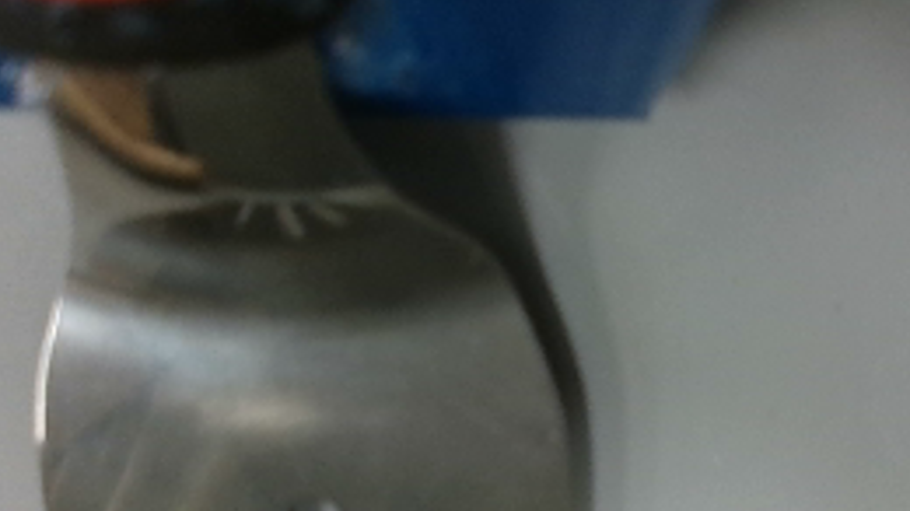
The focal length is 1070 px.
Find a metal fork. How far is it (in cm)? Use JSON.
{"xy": [278, 341], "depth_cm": 7.6}
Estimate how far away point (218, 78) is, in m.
0.06
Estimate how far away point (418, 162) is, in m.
0.08
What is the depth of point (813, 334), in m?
0.09
